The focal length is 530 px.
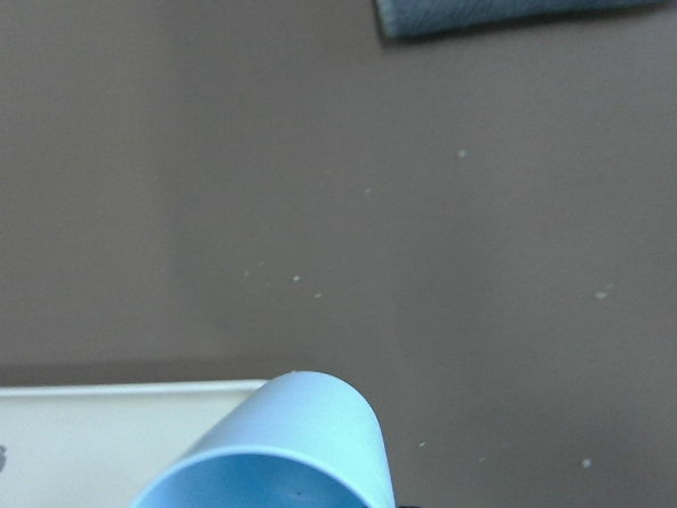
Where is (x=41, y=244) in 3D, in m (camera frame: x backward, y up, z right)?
(-0.285, 0.005, -0.158)

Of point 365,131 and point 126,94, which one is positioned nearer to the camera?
point 365,131

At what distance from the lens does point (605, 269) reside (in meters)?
0.226

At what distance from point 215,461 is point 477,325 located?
0.127 metres

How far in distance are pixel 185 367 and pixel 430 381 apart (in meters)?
0.125

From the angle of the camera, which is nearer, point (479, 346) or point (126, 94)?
point (479, 346)

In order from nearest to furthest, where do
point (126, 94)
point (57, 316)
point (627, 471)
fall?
point (627, 471), point (126, 94), point (57, 316)

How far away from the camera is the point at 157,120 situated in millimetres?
263

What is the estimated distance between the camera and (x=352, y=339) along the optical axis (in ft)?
0.835

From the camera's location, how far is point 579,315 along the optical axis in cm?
23.1

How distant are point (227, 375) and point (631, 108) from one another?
8.79 inches

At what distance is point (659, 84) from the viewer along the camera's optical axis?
21.3 cm

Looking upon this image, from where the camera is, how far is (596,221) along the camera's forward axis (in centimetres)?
22.5

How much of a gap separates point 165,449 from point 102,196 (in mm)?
136

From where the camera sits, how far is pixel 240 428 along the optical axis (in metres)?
0.154

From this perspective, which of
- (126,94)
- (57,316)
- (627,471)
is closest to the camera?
(627,471)

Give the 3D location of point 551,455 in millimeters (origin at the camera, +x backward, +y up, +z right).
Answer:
(-241, -92, 97)

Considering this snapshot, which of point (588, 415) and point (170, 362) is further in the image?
point (170, 362)

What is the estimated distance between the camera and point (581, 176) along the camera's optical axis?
224 millimetres

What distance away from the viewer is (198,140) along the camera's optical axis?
0.259m

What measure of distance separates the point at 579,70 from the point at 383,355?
152 mm

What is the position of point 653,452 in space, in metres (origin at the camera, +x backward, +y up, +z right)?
(-0.231, -0.088, 0.139)

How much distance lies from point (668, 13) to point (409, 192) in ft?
0.414
